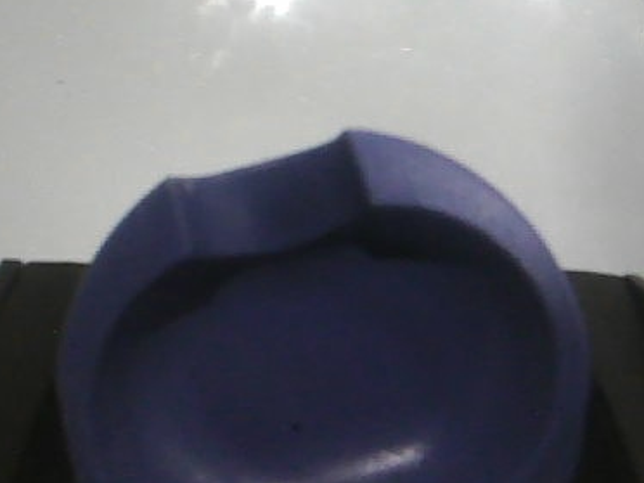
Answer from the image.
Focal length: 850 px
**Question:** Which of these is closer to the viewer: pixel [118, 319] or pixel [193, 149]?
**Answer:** Pixel [118, 319] is nearer.

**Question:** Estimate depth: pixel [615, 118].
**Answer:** I'd estimate 272 mm.

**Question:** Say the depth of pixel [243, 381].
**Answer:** Looks like 90 mm.

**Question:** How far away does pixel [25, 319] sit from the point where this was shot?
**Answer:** It's 96 mm away.

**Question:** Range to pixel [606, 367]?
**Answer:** Pixel [606, 367] sits about 95 mm away.

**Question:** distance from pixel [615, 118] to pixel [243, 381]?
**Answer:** Looks like 216 mm.

